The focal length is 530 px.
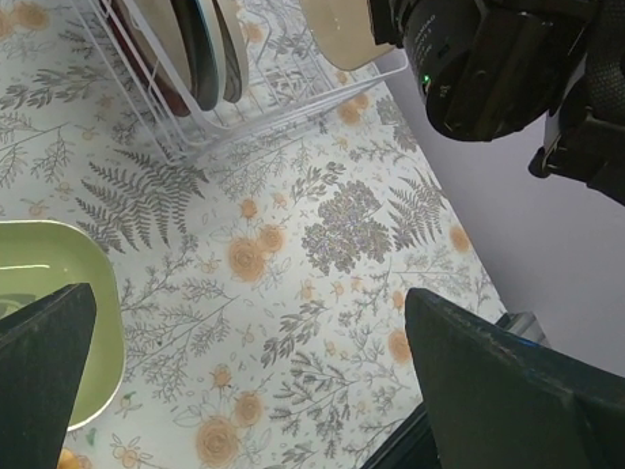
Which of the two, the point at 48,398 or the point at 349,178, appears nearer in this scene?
the point at 48,398

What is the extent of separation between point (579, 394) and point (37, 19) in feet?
1.72

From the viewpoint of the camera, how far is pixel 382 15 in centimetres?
30.6

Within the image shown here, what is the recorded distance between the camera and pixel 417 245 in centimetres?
70.8

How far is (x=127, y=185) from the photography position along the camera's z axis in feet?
1.53

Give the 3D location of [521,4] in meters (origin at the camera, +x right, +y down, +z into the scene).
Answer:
(0.073, -0.081, 0.195)

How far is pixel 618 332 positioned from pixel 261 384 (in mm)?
523

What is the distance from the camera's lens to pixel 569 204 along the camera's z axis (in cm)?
73.0

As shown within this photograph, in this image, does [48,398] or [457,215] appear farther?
[457,215]

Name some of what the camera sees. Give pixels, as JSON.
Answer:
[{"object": "dish rack", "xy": [185, 137]}]

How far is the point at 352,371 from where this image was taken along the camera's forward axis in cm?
56.6

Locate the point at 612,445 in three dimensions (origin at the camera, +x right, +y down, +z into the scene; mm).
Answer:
(37, 26, 69)

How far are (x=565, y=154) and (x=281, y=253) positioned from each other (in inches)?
14.53

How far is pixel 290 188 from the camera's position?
0.59 m

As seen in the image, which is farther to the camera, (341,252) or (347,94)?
(347,94)

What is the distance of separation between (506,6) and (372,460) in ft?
1.54

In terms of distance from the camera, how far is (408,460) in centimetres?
56.9

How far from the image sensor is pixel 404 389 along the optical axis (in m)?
0.61
